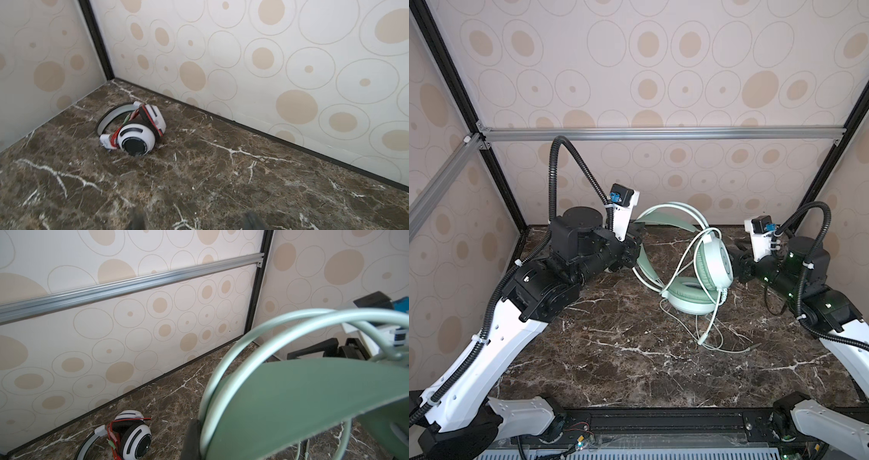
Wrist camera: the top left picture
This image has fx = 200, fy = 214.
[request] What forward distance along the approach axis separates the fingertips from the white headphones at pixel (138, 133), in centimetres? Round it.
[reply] Around 37 cm.
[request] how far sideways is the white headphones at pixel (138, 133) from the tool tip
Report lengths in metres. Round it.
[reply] Left 0.14 m.
